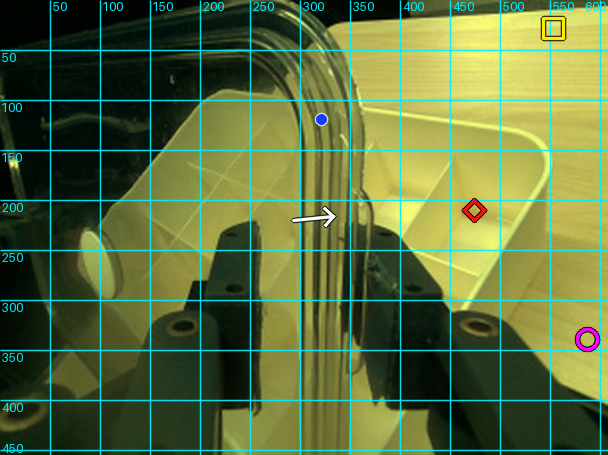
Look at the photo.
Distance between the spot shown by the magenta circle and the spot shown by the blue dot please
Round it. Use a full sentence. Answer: Between the spot shown by the magenta circle and the spot shown by the blue dot, the distance is 21 centimeters.
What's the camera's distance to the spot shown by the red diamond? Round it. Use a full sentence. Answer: The spot shown by the red diamond is at a depth of 28 centimeters.
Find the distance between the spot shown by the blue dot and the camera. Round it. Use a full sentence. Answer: From where the picture was taken, the spot shown by the blue dot is about 9 centimeters away.
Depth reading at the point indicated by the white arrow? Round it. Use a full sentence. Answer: Along the camera's viewing axis, the point indicated by the white arrow is 9 centimeters out.
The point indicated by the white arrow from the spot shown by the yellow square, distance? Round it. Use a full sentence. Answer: The actual distance between the point indicated by the white arrow and the spot shown by the yellow square is close to 35 centimeters.
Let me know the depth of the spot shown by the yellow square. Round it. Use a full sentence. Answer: The depth of the spot shown by the yellow square is 35 centimeters.
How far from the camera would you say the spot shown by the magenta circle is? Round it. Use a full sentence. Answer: The z-distance from the camera to the spot shown by the magenta circle is 22 centimeters.
